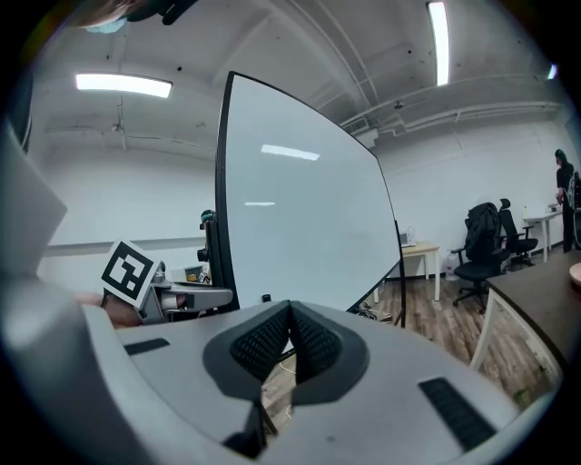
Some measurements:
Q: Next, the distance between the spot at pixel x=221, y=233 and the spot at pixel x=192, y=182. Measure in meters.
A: 2.912 m.
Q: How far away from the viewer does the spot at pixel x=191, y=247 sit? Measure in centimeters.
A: 216.7 cm.
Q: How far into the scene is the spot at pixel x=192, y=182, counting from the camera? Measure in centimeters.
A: 224.2 cm.
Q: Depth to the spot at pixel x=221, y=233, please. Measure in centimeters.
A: 23.5 cm.
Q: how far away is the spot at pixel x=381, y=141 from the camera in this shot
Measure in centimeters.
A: 240.8 cm.
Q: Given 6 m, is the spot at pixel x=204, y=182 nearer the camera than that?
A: Yes.
